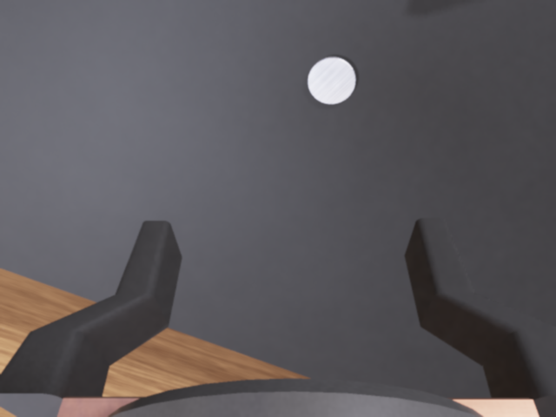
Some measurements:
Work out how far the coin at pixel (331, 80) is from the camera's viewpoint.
About 19 centimeters.

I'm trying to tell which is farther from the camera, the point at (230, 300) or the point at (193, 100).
The point at (230, 300).

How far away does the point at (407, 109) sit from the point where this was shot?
About 20 centimeters.

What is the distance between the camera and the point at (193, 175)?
About 24 centimeters.

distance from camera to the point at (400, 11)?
About 17 centimeters.

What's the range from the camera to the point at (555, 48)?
About 18 centimeters.

